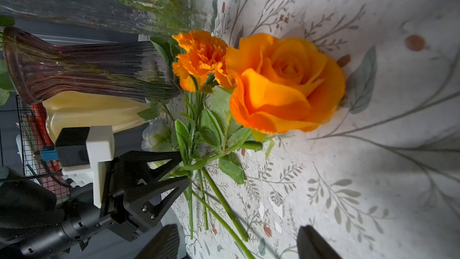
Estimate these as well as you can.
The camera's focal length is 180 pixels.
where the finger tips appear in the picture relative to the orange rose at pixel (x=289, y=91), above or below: below
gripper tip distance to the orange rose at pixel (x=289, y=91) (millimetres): 73
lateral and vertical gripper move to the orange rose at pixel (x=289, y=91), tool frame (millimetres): right by 24 and up by 63
